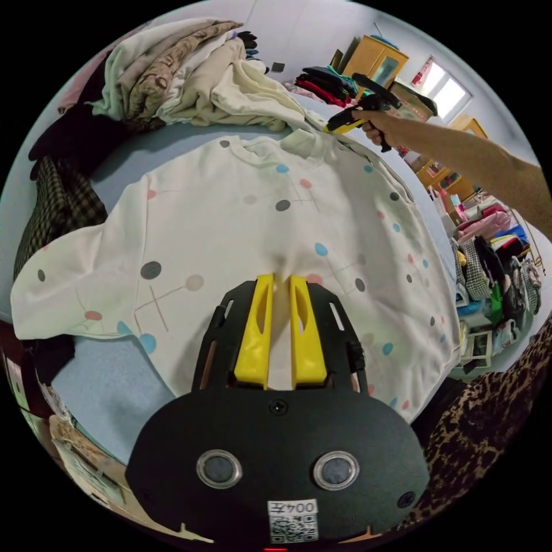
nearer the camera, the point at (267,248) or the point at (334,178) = the point at (267,248)
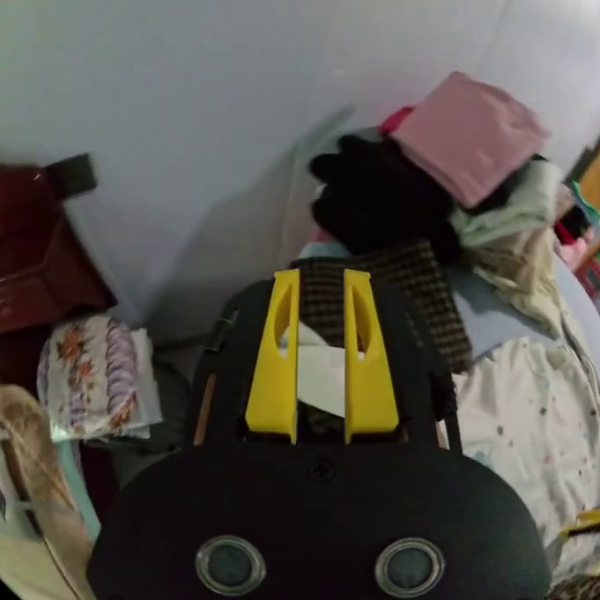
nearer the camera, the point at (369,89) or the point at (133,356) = the point at (369,89)
